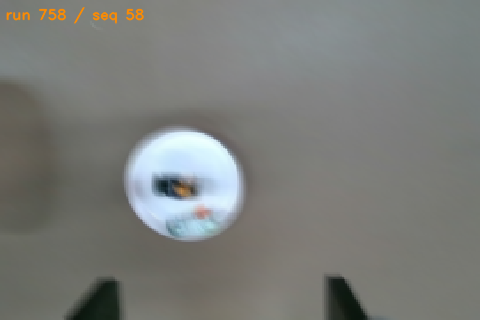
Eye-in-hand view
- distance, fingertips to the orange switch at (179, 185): 0.393 m
